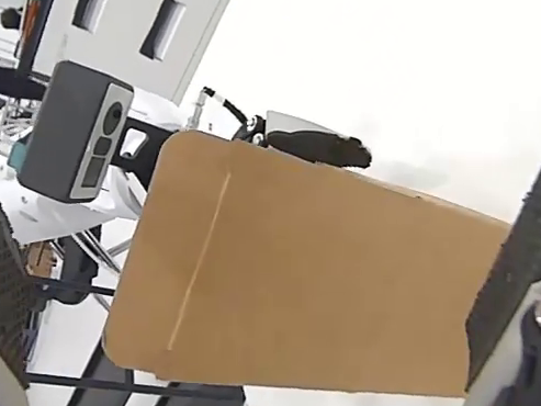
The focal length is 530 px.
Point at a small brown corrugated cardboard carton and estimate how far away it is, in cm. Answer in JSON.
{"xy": [267, 268], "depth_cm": 16.1}
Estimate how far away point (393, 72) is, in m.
0.366
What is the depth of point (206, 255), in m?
0.154
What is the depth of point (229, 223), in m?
0.154
